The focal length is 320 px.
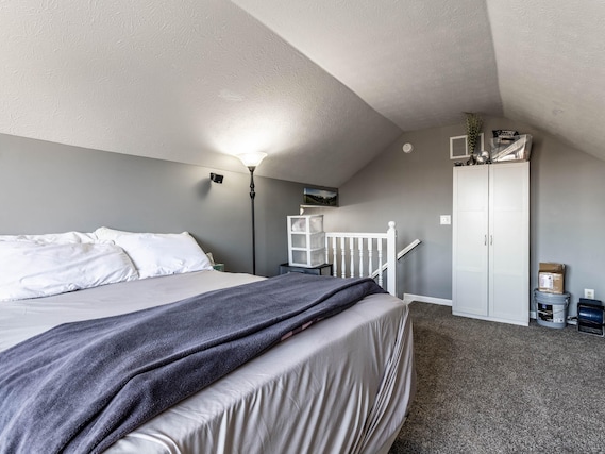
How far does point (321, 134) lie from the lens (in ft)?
11.3

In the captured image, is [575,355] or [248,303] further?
[575,355]

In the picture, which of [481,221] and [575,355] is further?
[481,221]

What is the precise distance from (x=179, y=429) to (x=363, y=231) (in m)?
4.22

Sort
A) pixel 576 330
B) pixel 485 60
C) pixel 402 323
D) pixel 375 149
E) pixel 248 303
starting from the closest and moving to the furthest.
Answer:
1. pixel 248 303
2. pixel 402 323
3. pixel 485 60
4. pixel 576 330
5. pixel 375 149

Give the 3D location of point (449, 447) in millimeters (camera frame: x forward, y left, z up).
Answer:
(1613, -731, -1097)

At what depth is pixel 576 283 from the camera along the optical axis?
340cm

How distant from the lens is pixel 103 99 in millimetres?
2050

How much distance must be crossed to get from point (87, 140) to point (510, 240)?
3.92m

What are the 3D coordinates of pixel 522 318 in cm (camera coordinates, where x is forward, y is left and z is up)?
(333, -226, -94)

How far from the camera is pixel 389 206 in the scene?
14.9ft

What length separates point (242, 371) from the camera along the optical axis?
0.91m

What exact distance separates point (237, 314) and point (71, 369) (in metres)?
0.55

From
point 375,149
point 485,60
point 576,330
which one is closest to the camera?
point 485,60

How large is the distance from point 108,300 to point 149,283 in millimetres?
372

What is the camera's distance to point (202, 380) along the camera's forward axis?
81 centimetres

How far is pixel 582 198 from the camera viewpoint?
132 inches

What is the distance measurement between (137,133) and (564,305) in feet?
13.7

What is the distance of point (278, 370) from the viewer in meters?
0.93

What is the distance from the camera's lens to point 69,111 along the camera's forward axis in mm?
2034

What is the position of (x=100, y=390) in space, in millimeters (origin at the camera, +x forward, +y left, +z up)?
(701, 443, -359)

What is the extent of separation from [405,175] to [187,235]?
9.87 feet

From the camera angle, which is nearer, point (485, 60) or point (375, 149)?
point (485, 60)
